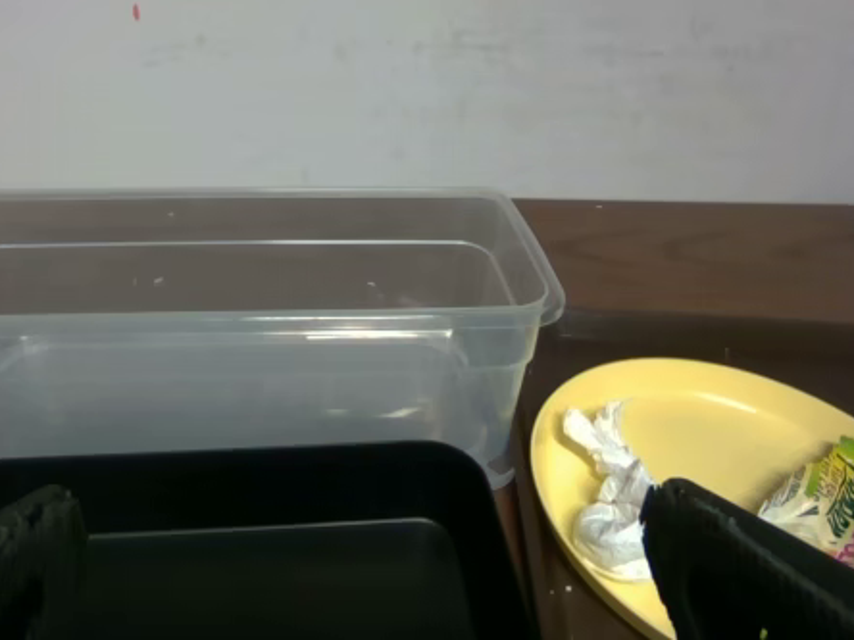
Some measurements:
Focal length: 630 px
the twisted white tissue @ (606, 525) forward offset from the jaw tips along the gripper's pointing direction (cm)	12.0
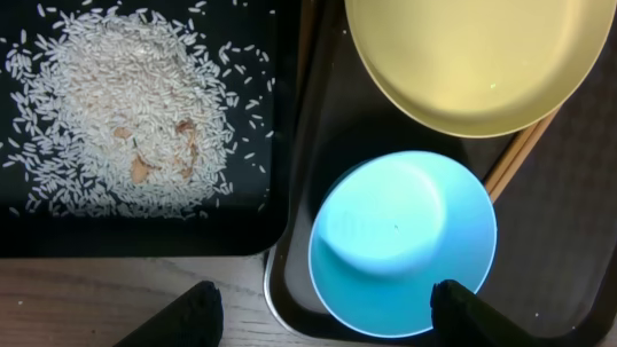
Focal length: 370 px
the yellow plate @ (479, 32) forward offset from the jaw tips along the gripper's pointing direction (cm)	19.8
